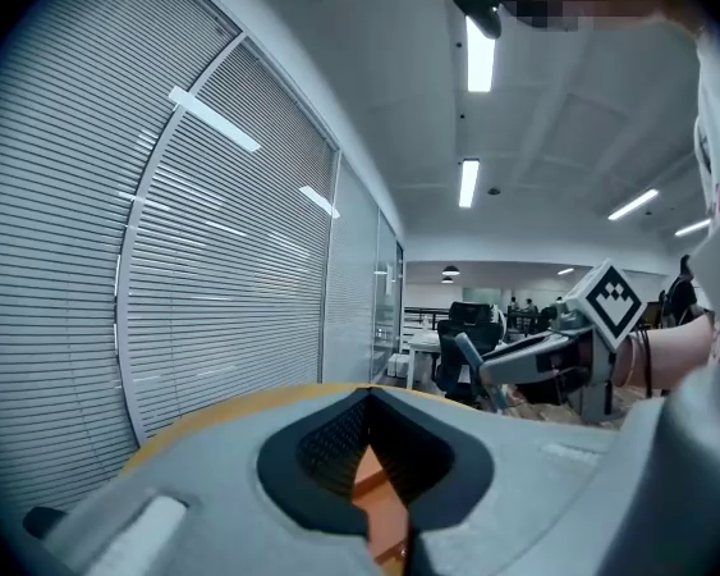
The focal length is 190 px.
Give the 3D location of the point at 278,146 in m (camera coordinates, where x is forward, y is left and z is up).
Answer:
(0.903, 0.462, 0.781)

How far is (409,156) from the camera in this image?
2.872 m

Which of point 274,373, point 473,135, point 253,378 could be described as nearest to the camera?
point 253,378

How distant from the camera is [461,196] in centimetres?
279.3

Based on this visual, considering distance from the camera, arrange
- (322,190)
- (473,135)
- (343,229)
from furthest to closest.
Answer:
(473,135)
(343,229)
(322,190)

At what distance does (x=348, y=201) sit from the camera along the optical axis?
173.0cm

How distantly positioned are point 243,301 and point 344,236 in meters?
1.084

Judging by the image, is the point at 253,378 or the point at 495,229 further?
the point at 495,229

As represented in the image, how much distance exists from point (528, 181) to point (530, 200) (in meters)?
0.758

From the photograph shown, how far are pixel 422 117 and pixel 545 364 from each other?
3.209 m

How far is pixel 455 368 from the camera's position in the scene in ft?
4.781

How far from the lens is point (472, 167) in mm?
2062

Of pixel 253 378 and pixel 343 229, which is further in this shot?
pixel 343 229

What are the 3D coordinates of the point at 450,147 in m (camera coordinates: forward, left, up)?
(2.536, -1.422, 2.290)

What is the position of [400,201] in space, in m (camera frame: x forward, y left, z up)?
(4.036, -0.889, 1.934)

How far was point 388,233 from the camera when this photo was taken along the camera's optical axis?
3048mm

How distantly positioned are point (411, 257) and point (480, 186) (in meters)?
2.229

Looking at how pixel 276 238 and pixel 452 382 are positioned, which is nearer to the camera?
pixel 276 238

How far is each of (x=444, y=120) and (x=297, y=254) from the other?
281.4cm

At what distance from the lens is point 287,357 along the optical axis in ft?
3.413

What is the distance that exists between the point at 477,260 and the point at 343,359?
4029mm

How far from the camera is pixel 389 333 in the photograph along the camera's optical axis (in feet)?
10.796

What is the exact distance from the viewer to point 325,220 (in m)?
1.383
